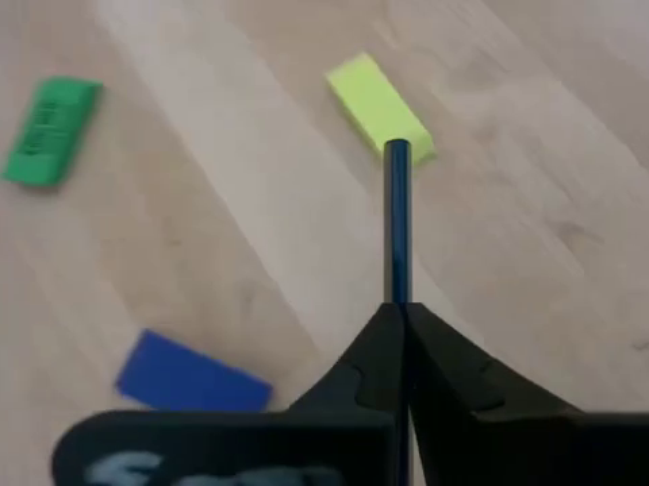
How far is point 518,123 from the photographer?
0.544ft

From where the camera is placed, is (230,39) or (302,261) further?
(230,39)

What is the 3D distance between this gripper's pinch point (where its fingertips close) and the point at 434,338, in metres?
0.026

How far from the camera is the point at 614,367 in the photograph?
0.137 metres

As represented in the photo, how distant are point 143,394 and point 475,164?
140 millimetres

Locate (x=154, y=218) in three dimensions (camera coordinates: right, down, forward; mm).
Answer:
(-62, -9, 165)

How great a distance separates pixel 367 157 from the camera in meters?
0.166

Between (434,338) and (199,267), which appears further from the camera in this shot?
(199,267)

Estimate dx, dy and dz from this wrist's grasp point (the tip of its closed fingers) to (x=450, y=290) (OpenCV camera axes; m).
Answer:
(0.026, -0.002, 0.041)

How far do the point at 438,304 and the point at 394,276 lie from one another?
45mm

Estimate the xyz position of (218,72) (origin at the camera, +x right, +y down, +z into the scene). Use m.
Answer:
(-0.043, -0.070, 0.182)

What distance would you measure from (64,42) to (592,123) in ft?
0.722

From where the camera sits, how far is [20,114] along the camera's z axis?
0.599ft

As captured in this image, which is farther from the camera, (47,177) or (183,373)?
(47,177)

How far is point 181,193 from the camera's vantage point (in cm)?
16.7

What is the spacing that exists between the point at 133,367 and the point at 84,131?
0.096m

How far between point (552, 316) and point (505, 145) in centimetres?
6.7

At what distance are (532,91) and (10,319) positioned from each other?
0.211 metres

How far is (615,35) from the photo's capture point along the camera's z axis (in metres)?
0.175

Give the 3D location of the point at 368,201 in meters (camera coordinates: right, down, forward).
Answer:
(0.016, -0.015, 0.161)

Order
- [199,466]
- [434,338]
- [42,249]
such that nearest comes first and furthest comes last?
[199,466], [434,338], [42,249]

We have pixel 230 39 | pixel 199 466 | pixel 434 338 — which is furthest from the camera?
pixel 230 39

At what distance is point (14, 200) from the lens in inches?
6.75

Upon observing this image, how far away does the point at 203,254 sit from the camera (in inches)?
6.28

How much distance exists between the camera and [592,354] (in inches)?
5.47

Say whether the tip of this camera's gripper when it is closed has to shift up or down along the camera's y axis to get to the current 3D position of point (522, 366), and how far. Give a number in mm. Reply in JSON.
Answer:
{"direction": "down", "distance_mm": 22}

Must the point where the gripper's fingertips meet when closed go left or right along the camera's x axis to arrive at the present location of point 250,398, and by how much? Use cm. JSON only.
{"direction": "left", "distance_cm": 4.1}
